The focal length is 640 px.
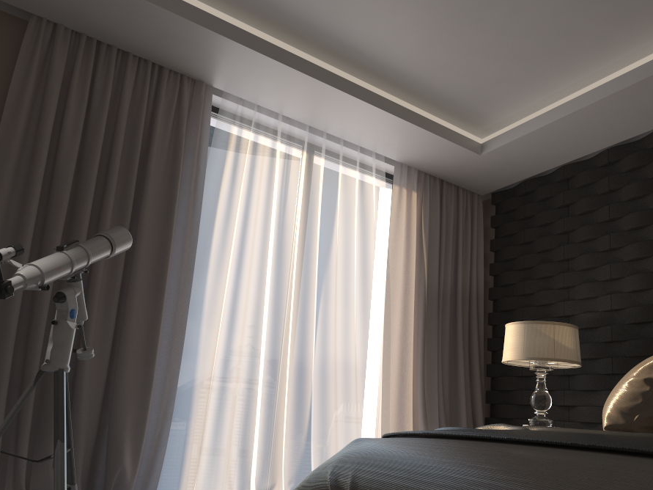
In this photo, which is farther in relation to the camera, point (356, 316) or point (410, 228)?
point (410, 228)

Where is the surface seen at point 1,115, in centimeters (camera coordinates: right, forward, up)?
(-159, 338, 64)

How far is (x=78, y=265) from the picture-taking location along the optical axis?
2708 millimetres

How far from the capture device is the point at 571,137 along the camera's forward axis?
409cm

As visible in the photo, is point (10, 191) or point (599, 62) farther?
point (599, 62)

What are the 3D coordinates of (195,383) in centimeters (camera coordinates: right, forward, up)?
(-72, 365, -76)

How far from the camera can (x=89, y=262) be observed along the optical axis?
2.77 meters

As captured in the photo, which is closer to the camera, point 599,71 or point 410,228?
point 599,71

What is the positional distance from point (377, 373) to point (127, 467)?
5.93 feet

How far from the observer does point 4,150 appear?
10.7ft

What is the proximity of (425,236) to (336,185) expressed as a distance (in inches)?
32.9

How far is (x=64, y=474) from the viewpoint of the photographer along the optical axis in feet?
7.95

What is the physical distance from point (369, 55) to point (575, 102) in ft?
4.16

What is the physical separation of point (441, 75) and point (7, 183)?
95.0 inches

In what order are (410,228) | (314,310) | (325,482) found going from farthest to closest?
1. (410,228)
2. (314,310)
3. (325,482)

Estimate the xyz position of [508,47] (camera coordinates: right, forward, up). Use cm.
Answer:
(101, 352, 110)

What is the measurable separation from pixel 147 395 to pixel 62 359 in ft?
2.49

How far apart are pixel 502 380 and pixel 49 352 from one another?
3.17 m

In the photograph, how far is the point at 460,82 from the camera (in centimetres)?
394

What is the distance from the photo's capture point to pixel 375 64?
386 centimetres

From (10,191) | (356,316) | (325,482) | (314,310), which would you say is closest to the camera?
(325,482)

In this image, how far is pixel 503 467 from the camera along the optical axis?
1.60 meters

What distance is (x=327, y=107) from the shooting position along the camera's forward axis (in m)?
4.07
